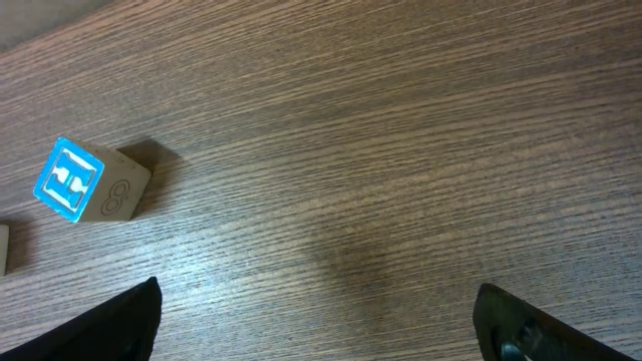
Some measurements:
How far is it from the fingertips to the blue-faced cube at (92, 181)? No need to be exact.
4 inches.

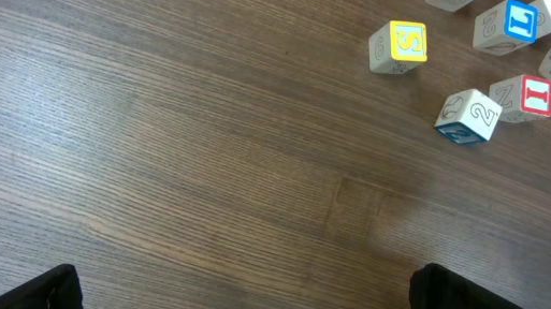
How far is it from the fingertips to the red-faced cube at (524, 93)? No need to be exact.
11 inches.

